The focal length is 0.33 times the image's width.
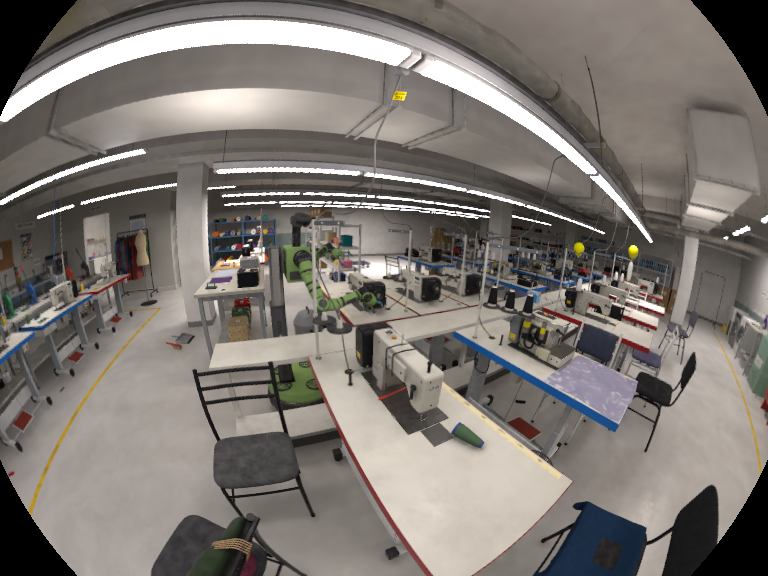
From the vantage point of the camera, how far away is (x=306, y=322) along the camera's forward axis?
2.64 metres

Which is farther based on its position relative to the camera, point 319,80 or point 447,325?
point 447,325

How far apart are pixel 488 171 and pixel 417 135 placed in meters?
2.35

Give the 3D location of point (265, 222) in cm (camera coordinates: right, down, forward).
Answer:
(-426.9, -236.0, 824.8)

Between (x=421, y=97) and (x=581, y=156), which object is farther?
(x=421, y=97)

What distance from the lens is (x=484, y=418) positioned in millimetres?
847

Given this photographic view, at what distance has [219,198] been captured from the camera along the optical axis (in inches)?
284.58

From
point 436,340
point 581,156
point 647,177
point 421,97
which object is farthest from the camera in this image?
point 647,177

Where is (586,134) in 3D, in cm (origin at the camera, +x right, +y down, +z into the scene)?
(151.6, -114.9, 121.5)

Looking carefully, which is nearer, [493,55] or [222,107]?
[493,55]

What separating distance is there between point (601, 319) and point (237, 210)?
9.85 metres

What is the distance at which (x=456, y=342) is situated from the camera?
3.13 m

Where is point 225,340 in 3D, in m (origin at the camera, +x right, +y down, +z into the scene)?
(-1.693, 0.561, 2.305)

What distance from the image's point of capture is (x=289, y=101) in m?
1.29

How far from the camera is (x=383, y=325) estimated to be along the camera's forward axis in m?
1.16

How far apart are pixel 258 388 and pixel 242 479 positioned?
1.40m

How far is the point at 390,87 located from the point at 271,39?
4.378 feet

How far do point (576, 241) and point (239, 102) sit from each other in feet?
34.80

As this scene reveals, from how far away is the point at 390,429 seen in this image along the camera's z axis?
80.9 centimetres

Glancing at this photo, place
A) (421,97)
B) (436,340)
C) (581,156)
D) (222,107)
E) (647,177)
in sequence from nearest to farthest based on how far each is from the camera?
1. (581,156)
2. (222,107)
3. (421,97)
4. (436,340)
5. (647,177)

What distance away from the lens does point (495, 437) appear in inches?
29.22

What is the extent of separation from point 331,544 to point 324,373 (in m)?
0.95

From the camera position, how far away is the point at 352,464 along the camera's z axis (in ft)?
3.87
